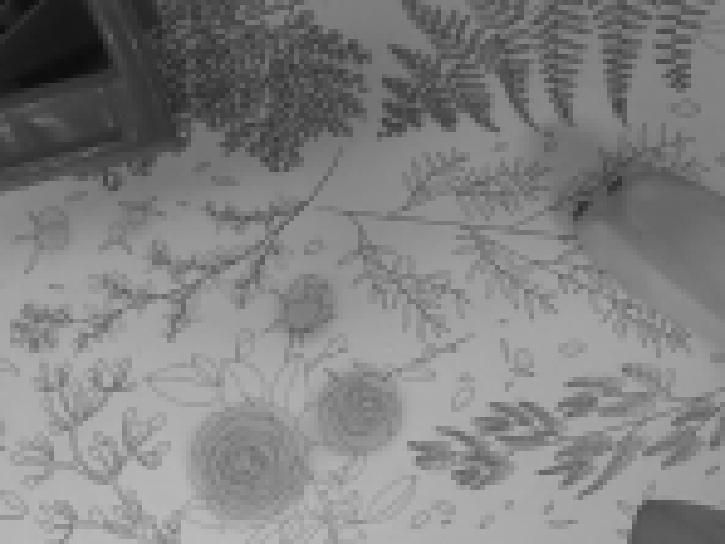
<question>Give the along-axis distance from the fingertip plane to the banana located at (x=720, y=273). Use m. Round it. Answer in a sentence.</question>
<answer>In the pointing direction, the distance still to close between the jaws and the banana located at (x=720, y=273) is 0.08 meters.</answer>
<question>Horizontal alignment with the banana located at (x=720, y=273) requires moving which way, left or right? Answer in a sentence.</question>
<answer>The banana located at (x=720, y=273) lies to the gripper's right.</answer>
